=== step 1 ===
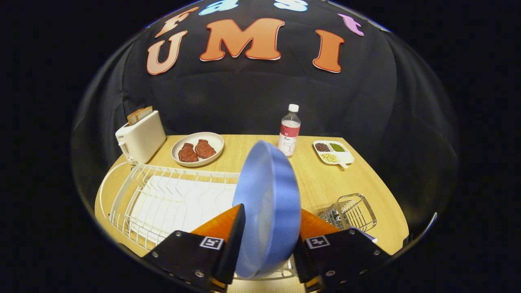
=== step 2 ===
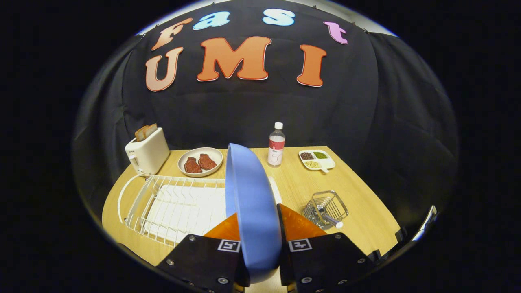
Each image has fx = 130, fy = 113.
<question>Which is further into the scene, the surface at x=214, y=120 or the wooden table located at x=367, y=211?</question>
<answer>the surface at x=214, y=120</answer>
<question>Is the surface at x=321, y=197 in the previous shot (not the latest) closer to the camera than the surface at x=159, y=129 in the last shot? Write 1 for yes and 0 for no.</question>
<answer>1</answer>
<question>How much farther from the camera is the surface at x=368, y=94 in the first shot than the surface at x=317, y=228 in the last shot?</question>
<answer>16.4 inches</answer>
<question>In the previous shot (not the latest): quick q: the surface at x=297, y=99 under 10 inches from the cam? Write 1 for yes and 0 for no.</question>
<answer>0</answer>
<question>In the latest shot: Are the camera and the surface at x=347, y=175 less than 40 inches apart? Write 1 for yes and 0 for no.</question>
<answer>1</answer>
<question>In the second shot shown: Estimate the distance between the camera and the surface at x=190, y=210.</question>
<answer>about 11.8 inches</answer>
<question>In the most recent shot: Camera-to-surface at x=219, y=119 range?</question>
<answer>about 25.1 inches</answer>
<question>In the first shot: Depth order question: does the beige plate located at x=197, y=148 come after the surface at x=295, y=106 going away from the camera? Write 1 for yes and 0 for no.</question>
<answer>1</answer>
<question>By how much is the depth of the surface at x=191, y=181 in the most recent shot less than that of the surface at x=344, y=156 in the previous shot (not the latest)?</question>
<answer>4.6 inches</answer>
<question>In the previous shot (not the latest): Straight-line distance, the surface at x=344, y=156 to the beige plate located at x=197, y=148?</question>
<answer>about 21.3 inches</answer>
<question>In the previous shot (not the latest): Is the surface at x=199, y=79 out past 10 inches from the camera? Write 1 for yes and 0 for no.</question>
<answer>1</answer>
